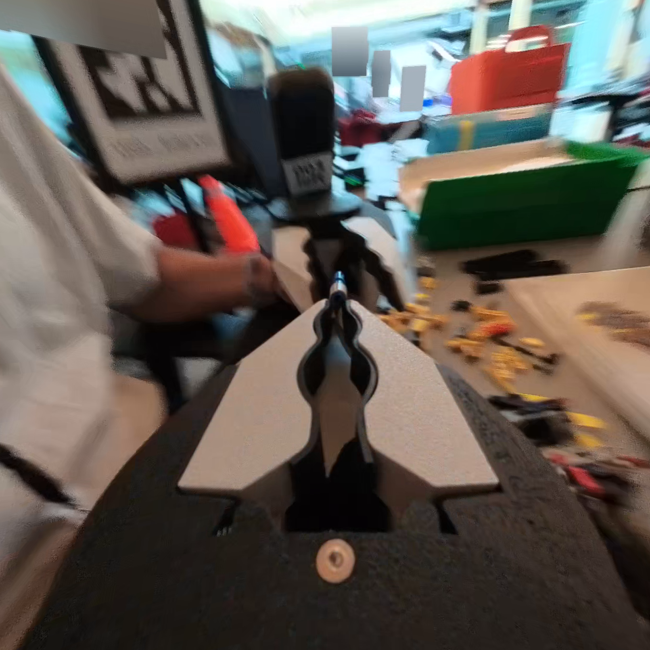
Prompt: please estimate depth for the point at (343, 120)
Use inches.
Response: 118.0 in, roughly.

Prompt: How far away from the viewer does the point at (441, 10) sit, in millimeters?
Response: The depth is 4788 mm.

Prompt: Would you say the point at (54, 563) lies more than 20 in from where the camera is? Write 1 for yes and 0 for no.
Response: 0

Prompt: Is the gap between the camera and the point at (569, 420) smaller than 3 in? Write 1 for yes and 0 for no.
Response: 0

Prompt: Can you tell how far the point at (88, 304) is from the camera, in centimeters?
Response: Its depth is about 32.1 cm.

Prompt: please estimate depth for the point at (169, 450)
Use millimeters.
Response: It's roughly 72 mm from the lens.

